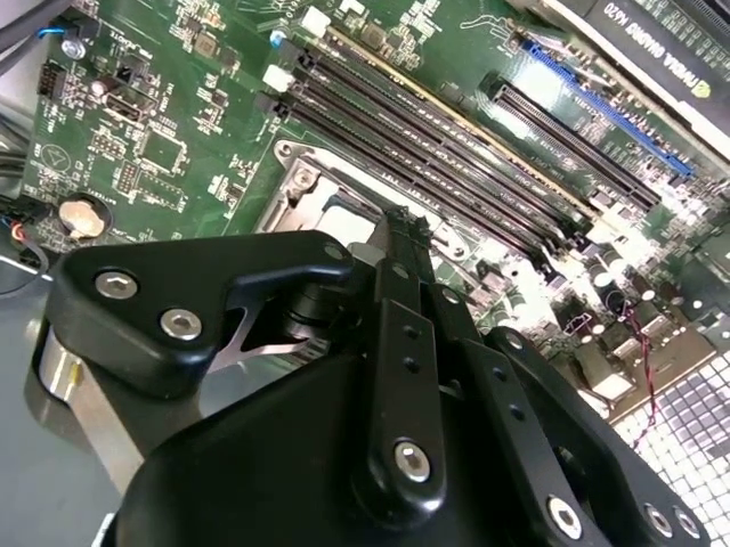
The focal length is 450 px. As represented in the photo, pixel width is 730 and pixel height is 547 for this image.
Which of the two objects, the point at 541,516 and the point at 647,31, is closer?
the point at 541,516

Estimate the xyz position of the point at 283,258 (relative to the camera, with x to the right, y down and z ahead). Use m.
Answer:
(-0.018, -0.003, 0.102)

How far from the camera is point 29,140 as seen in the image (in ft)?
0.679

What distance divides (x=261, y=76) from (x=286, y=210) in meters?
0.056

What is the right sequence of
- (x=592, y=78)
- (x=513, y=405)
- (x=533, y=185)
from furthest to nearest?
(x=533, y=185), (x=592, y=78), (x=513, y=405)

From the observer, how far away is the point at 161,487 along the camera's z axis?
0.052 m

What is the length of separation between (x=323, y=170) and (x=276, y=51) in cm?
4.9

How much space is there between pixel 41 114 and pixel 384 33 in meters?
0.146

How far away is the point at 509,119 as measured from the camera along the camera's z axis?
0.183 m

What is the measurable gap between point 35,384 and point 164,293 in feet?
0.096

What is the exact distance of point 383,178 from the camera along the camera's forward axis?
0.646 ft

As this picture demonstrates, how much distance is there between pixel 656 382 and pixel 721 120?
0.503 feet

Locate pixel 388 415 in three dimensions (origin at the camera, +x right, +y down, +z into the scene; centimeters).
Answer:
(0.4, 2.2, 6.8)

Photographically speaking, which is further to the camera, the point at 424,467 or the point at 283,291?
the point at 283,291

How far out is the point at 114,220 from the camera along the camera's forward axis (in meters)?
0.215

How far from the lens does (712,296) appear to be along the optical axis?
21.4 cm

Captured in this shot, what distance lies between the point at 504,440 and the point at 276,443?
0.037 meters

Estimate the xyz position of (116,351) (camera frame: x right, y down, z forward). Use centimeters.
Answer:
(-3.7, 1.2, 6.8)

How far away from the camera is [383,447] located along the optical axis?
6.2cm

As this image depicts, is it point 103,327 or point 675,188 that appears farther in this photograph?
point 675,188

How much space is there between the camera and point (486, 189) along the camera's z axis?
20.1cm

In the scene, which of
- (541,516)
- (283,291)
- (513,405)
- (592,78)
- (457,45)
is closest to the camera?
(541,516)

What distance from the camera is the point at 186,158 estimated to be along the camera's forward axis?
197mm
